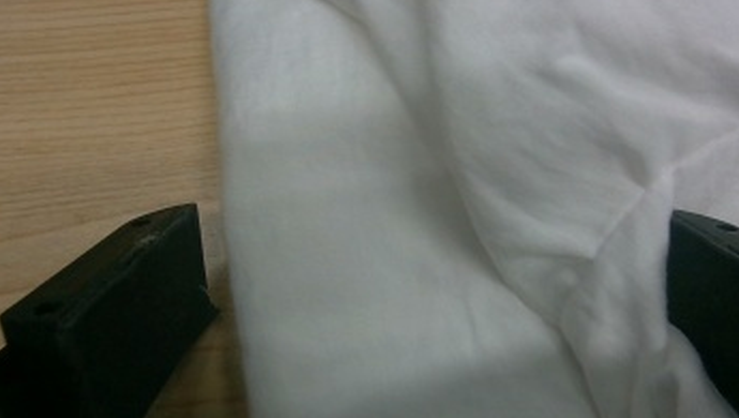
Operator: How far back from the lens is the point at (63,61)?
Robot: Approximately 5.1 inches
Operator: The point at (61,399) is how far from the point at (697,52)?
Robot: Approximately 6.1 inches
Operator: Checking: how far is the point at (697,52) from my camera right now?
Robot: Approximately 4.7 inches
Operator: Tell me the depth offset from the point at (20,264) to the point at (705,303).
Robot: Approximately -1.4 inches
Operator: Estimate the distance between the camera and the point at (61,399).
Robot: Approximately 2.4 inches
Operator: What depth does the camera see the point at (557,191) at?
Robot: Approximately 3.8 inches
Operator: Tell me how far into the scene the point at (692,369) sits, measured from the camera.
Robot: Approximately 3.2 inches
